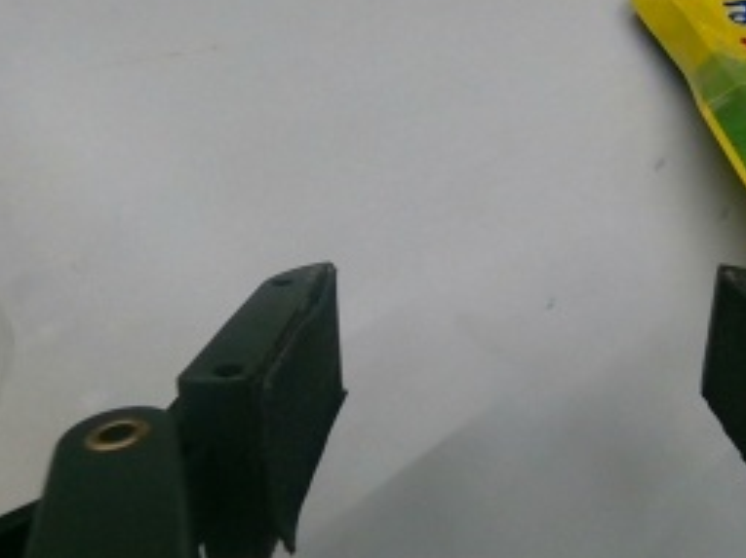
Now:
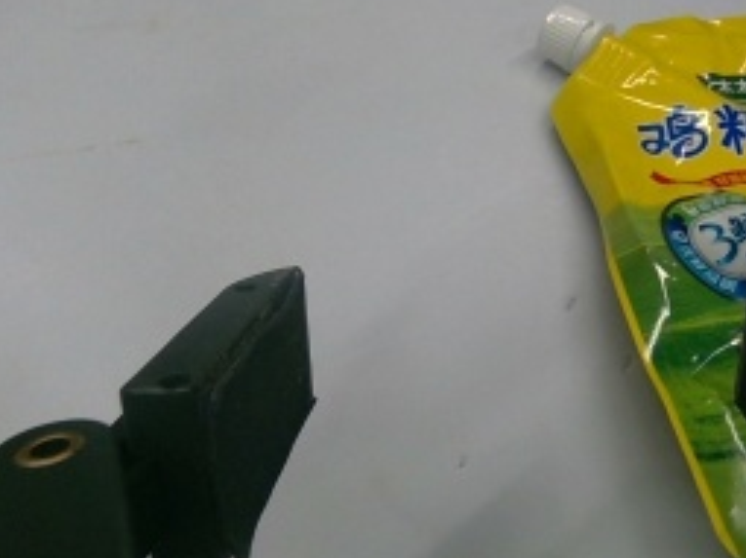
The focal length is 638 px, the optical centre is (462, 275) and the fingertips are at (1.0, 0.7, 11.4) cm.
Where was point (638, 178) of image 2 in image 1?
[727, 41]
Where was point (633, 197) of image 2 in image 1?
[724, 51]
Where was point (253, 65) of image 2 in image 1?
out of view
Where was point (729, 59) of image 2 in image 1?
out of view
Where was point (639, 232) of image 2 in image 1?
[733, 76]
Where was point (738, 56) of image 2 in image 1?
out of view
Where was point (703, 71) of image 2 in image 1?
out of view
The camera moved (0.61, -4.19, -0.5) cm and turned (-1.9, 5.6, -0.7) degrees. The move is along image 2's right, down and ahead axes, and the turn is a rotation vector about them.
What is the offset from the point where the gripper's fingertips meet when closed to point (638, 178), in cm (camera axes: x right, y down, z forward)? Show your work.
Same point in image 1: (727, 41)
Lens distortion: small
Corrected for the turn = (727, 41) rotated by (1.9, -5.6, 0.7) degrees = (662, 28)
Parallax in y = 28 - 178 = -150 px
Pixels from centre = 28 - 275 = -247 px
Depth = (focal length * move down - pixels from centre * move ahead) / parallax = (638 * (-4.19) - (-247) * (-0.5)) / (-150) = (-2673.22 - 123.5) / (-150) = -2796.72 / (-150) = 18.6 cm
Right of the camera = (x - centre x) * depth / focal length = (638 - 462) * 18.6 / 638 = 5.1 cm
Down from the camera = (y - centre y) * depth / focal length = (178 - 275) * 18.6 / 638 = -2.8 cm
Offset = (right, down, depth) - fingertips = (5.1, -2.8, 18.6) - (1.0, 0.7, 11.4) = (4.1, -3.5, 7.2) cm
Between the fingers? no
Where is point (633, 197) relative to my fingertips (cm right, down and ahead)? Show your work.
Same point in image 1: (724, 51)
Lens distortion: small
Corrected for the turn = (724, 51) rotated by (1.9, -5.6, 0.7) degrees = (659, 38)
Parallax in y = 38 - 197 = -159 px
Pixels from centre = 38 - 275 = -237 px
Depth = (focal length * move down - pixels from centre * move ahead) / parallax = (638 * (-4.19) - (-237) * (-0.5)) / (-159) = (-2673.22 - 118.5) / (-159) = -2791.72 / (-159) = 17.6 cm
Right of the camera = (x - centre x) * depth / focal length = (633 - 462) * 17.6 / 638 = 4.7 cm
Down from the camera = (y - centre y) * depth / focal length = (197 - 275) * 17.6 / 638 = -2.2 cm
Offset = (right, down, depth) - fingertips = (4.7, -2.2, 17.6) - (1.0, 0.7, 11.4) = (3.7, -2.9, 6.2) cm
Between the fingers? no
